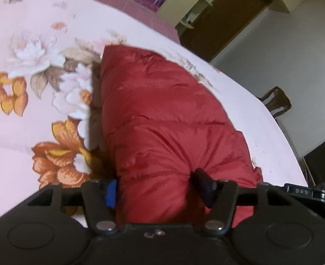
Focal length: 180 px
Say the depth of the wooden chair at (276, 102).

197.7 cm.

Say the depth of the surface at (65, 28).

23.0 cm.

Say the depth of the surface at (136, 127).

13.1 cm.

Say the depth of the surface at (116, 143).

13.4 cm.

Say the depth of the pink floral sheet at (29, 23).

18.2 cm.

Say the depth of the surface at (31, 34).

17.6 cm.

